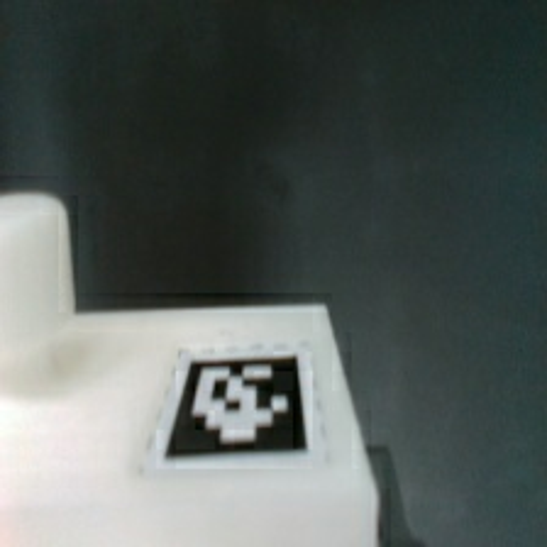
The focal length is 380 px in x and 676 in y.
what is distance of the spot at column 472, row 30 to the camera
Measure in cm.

13.5 cm

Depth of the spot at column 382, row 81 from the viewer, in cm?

13.5 cm

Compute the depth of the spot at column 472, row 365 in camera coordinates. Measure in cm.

15.3 cm

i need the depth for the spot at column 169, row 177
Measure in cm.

13.5 cm

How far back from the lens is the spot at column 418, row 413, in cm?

15.4 cm

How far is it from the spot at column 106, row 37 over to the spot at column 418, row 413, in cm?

13.8 cm

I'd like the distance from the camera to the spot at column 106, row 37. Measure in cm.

12.7 cm

